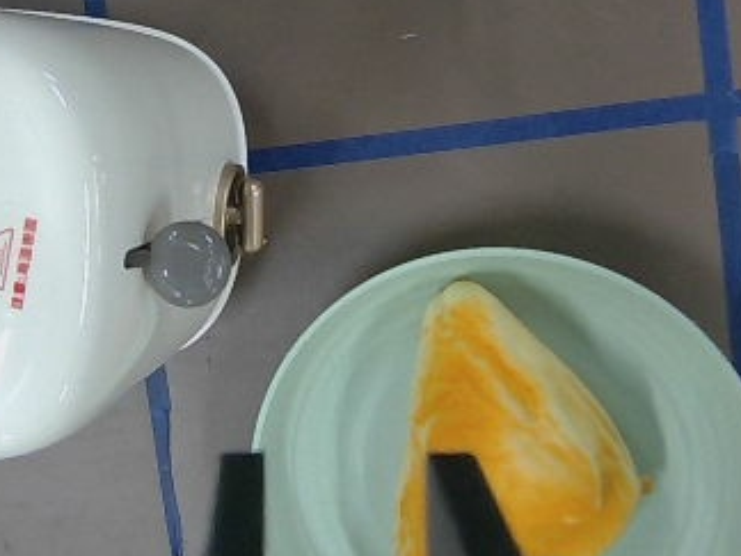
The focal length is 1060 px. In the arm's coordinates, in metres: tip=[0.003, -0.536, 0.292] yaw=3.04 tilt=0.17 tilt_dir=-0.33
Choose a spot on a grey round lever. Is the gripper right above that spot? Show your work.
Grey round lever: at (186, 259)
Going straight down, the gripper lands at: (410, 242)
Error right in the image ~ -0.055 m
Error up in the image ~ 0.019 m
Image right, in the arm's axes = (cos(yaw), sin(yaw)) = (cos(3.04), sin(3.04)) = (-0.995, 0.101)
Image up, in the arm's axes = (-sin(yaw), cos(yaw)) = (-0.101, -0.995)
Move = error right * image right + error up * image up = -0.055 * (-0.995, 0.101) + 0.019 * (-0.101, -0.995) = (0.053, -0.024) m
Goal = tip + move = (0.003, -0.536) + (0.053, -0.024) = (0.056, -0.560) m
Length of the move = sqrt(0.053**2 + (-0.024)**2) = 0.058 m
Lined up (within 0.02 m)? 0.058 >= 0.02, so no
